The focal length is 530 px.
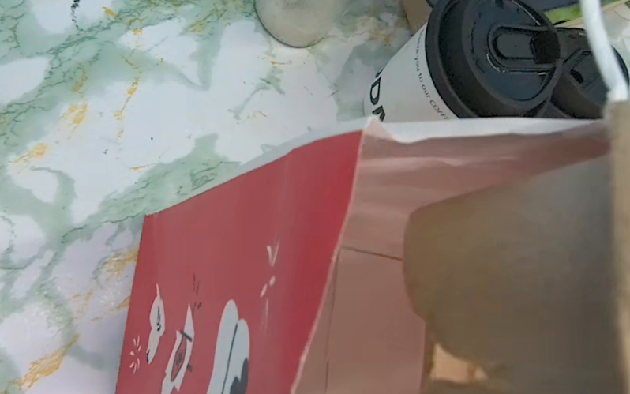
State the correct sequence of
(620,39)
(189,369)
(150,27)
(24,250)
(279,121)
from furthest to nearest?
(620,39), (279,121), (150,27), (24,250), (189,369)

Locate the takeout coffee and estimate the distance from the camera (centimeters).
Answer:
[482, 58], 30.3 centimeters

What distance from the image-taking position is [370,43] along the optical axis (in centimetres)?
42.3

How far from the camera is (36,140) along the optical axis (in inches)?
12.36

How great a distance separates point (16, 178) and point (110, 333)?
0.346 feet

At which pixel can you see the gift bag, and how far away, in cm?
[216,297], 15.3 cm

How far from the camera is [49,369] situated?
30.3cm

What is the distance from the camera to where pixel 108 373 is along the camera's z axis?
12.45 inches

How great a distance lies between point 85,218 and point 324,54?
0.678 feet

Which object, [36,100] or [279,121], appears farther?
[279,121]

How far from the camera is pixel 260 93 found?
1.242 ft

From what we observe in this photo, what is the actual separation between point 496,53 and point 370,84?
124mm

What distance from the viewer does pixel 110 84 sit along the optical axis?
0.336 metres

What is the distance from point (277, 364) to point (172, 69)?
0.289 meters

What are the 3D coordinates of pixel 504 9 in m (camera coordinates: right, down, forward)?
(0.110, -0.104, 0.316)

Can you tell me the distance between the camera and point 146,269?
275mm

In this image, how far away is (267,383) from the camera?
106mm

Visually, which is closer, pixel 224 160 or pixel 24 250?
pixel 24 250

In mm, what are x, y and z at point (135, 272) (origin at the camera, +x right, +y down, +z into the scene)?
(-108, 41, 314)
